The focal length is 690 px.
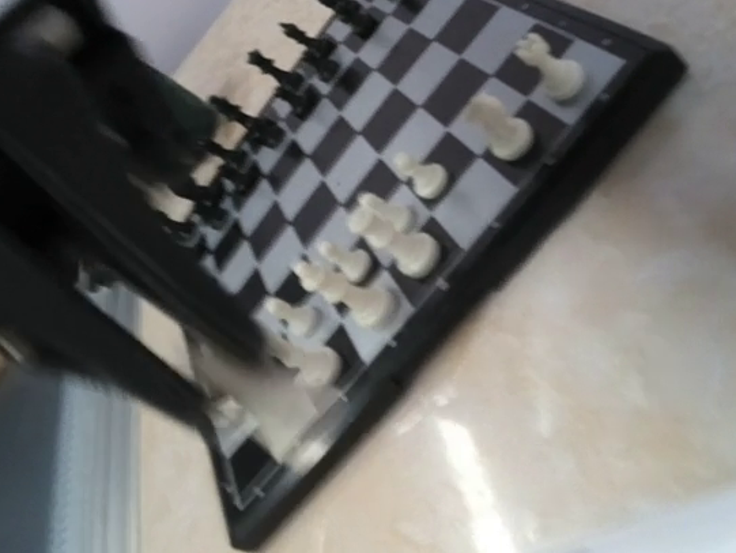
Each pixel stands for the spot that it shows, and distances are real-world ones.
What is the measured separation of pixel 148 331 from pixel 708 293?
419 mm

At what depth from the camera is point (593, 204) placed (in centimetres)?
25.6

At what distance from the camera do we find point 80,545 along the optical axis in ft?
1.49

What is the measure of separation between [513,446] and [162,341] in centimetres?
32.6

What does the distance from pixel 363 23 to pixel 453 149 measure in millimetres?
157

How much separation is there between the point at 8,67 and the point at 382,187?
8.61 inches

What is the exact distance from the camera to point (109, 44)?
166 mm

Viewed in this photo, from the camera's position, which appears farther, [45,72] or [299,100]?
[299,100]

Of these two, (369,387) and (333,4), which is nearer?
(369,387)

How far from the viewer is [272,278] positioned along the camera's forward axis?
0.38 m

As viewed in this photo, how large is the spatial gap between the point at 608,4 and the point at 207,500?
322 mm

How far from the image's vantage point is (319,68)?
428 mm

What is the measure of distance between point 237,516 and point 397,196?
168mm

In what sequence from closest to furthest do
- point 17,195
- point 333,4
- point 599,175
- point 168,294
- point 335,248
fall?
point 168,294 < point 17,195 < point 599,175 < point 335,248 < point 333,4

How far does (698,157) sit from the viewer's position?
229mm

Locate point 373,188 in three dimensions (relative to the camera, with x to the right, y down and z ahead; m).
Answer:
(0.003, -0.043, 0.340)

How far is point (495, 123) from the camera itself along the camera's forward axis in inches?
10.36

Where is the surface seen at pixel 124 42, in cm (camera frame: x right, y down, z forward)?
(-6.2, -6.0, 16.6)

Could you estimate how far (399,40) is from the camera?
15.15 inches

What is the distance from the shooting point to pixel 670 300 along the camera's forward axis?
21.6cm

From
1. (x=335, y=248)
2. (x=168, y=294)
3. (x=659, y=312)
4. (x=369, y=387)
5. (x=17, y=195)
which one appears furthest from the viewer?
(x=335, y=248)

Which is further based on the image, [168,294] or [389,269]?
[389,269]

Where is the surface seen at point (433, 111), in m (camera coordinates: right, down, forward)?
(0.032, -0.080, 0.330)
